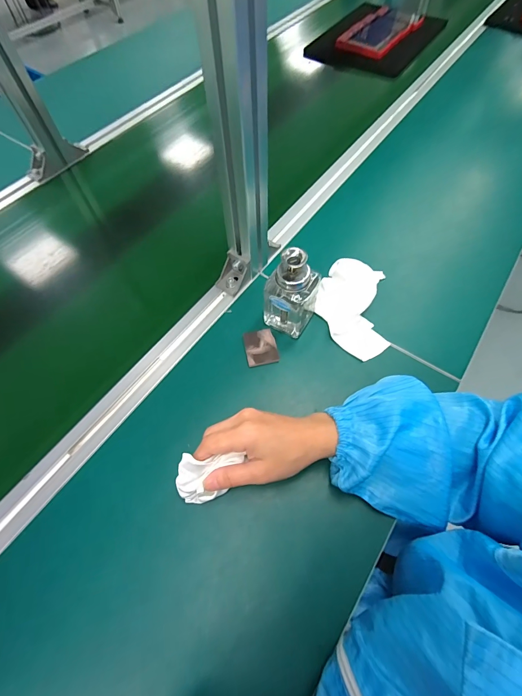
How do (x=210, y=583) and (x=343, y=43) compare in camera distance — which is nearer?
(x=210, y=583)

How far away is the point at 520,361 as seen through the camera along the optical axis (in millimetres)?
1127

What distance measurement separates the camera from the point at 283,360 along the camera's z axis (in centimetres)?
41.4

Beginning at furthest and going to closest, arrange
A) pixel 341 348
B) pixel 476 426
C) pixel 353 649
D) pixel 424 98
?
pixel 424 98 → pixel 341 348 → pixel 476 426 → pixel 353 649

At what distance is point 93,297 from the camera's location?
81.0cm

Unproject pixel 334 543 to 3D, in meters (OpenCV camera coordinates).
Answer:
(0.072, 0.193, 0.323)

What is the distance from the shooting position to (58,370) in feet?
2.593

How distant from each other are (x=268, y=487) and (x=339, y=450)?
0.090 metres

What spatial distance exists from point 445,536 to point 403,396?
0.425 ft

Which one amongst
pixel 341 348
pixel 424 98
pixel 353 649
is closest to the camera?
pixel 353 649

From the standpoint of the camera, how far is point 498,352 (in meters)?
1.166

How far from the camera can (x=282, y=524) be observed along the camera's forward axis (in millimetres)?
331

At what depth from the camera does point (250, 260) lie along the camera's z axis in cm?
43.9

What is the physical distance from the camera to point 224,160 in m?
0.335

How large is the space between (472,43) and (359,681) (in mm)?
1191

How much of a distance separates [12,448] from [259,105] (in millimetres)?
803

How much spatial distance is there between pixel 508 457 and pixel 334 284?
263 mm

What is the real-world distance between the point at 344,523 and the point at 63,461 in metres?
0.308

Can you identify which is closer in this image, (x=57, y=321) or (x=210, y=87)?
(x=210, y=87)

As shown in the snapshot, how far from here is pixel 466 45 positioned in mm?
781

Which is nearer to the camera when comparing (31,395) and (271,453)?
(271,453)

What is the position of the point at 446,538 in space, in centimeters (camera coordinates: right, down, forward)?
(16.8, 17.2, 29.7)

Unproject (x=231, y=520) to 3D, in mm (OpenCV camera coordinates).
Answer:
(-29, 174, 332)
